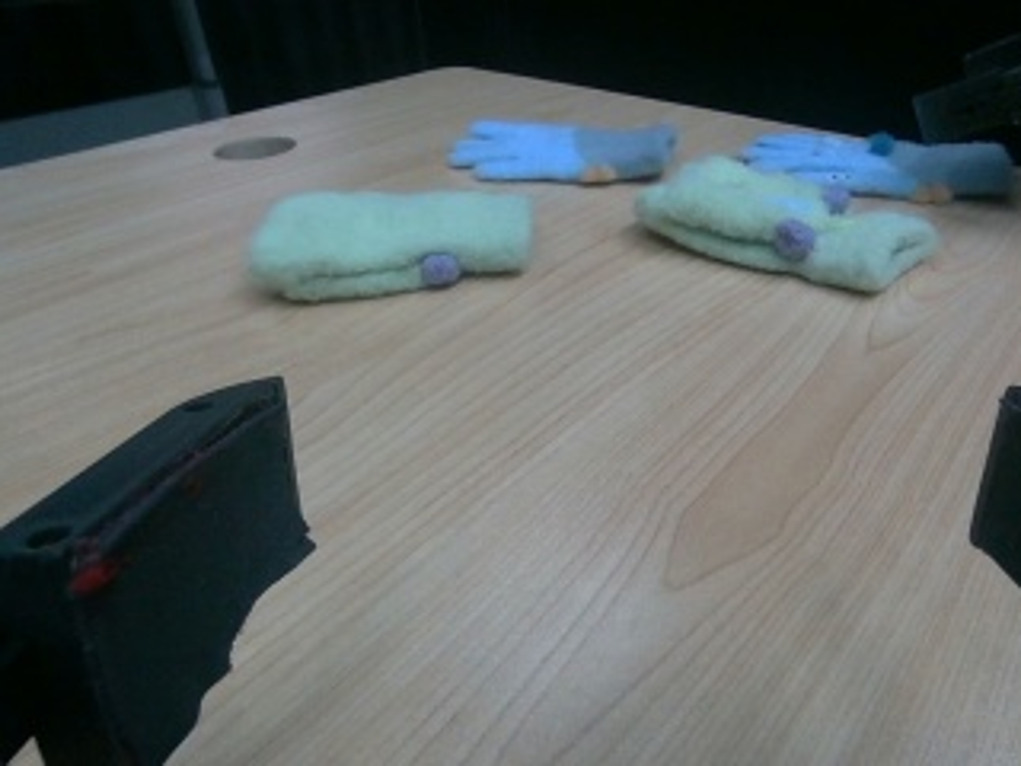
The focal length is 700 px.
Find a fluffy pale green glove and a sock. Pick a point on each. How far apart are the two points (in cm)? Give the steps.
Fluffy pale green glove: at (748, 215), depth: about 28.3 cm
Sock: at (342, 244), depth: about 26.8 cm
Gap across the image: about 16.2 cm
Depth gap = 28.3 - 26.8 = 1.5 cm
Distance = sqrt(gap across the image^2 + depth gap^2) = sqrt(16.2^2 + 1.5^2) = 16.3 cm
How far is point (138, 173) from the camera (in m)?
0.40
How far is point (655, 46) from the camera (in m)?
0.69
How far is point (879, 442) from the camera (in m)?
0.20
